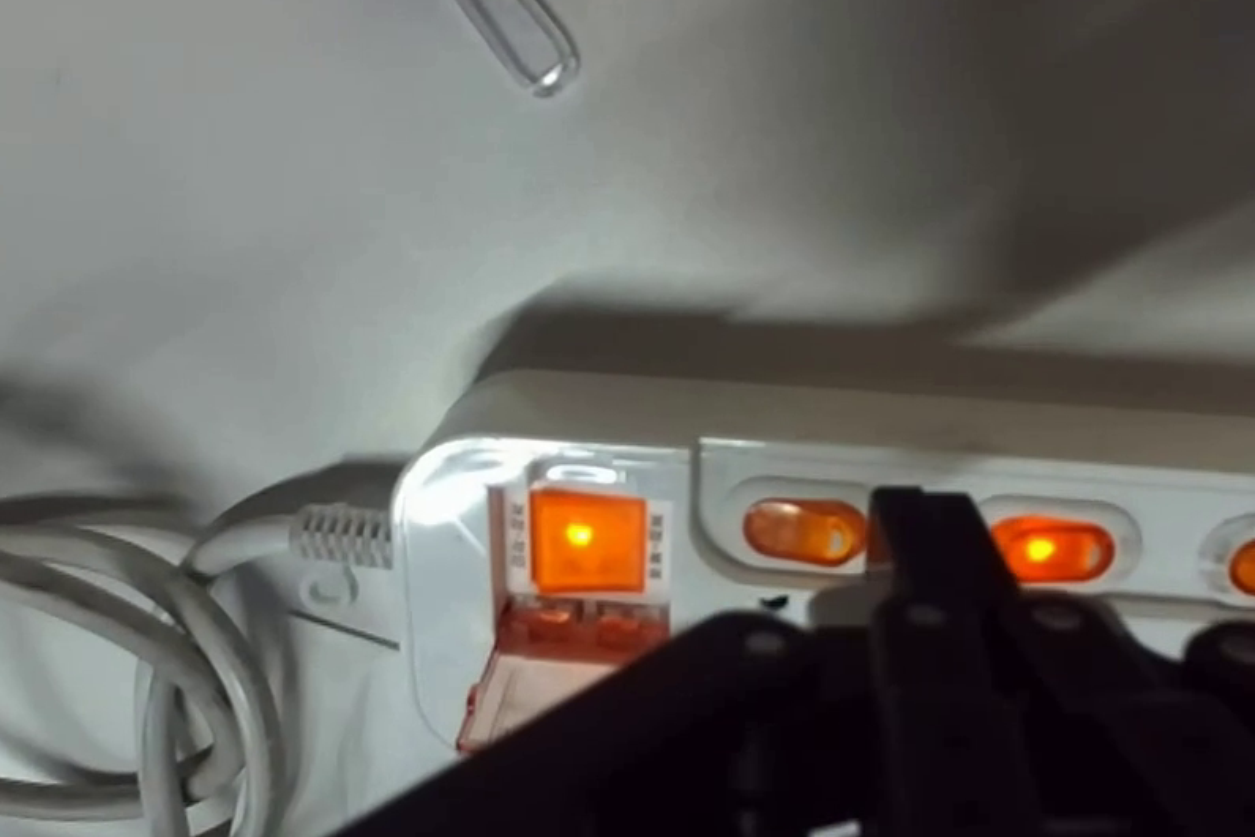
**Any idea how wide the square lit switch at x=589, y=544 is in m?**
0.022 m

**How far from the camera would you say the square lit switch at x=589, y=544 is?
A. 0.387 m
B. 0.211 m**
B

